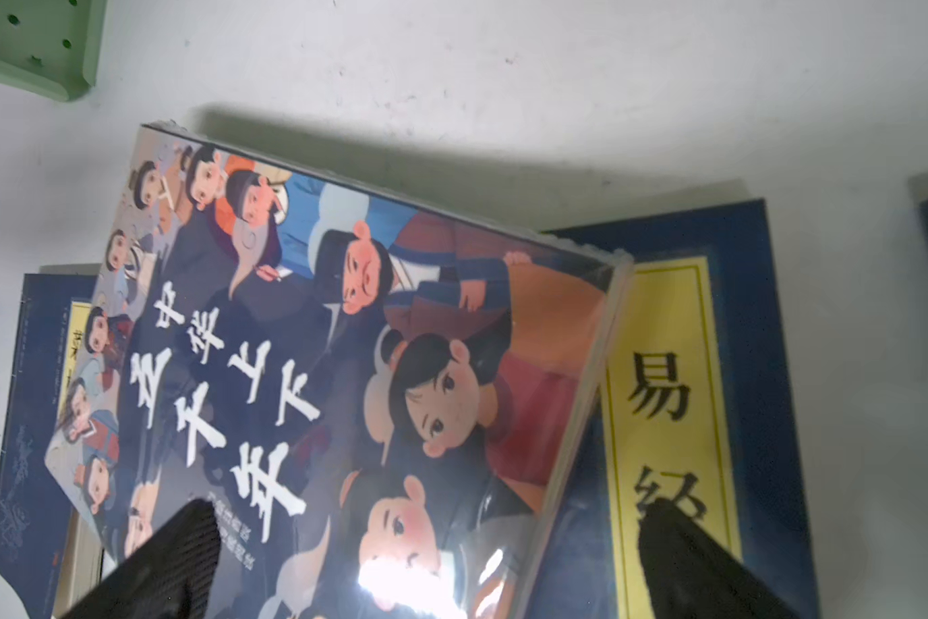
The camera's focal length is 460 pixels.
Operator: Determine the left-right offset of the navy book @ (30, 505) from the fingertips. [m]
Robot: 0.249 to the left
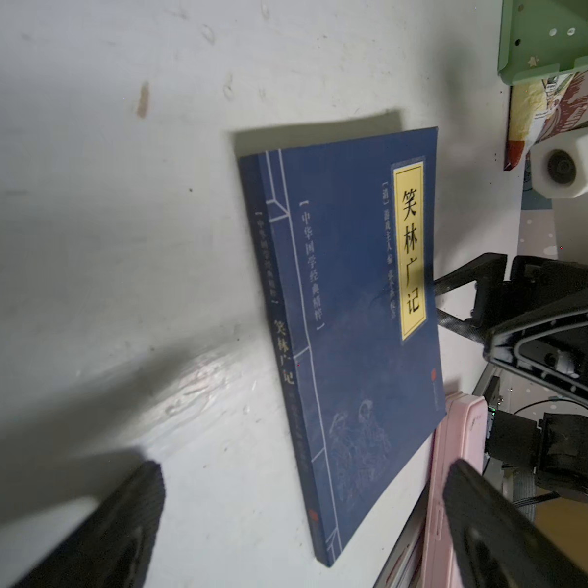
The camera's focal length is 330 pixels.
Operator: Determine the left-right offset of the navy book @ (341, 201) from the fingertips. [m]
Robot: 0.018 to the right
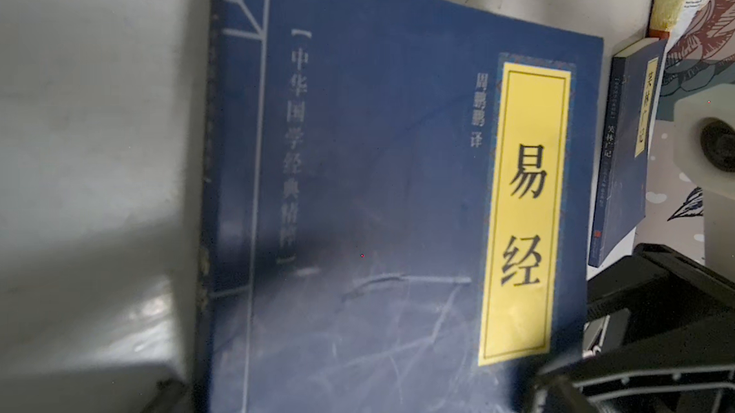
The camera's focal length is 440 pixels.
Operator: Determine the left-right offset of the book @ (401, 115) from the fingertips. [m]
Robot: 0.010 to the right
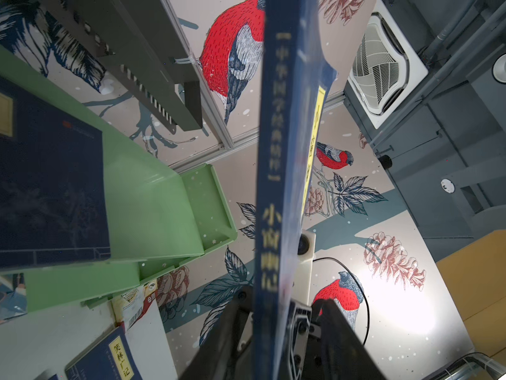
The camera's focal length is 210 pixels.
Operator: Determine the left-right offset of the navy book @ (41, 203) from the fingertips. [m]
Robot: 0.177 to the left
